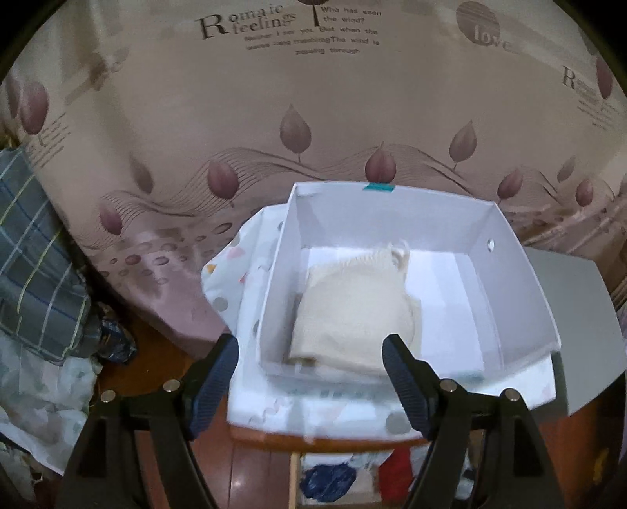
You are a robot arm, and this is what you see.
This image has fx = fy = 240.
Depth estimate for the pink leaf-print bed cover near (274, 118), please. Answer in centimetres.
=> 32.3 cm
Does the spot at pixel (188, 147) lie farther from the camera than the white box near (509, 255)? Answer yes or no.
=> yes
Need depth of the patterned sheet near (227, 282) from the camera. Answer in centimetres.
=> 45.6 cm
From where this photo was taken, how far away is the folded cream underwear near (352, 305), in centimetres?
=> 24.0 cm
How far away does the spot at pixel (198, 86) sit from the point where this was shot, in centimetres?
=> 25.5 cm
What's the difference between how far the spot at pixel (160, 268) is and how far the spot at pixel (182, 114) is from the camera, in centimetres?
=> 21.0 cm
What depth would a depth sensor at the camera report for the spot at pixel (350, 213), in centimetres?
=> 31.5 cm
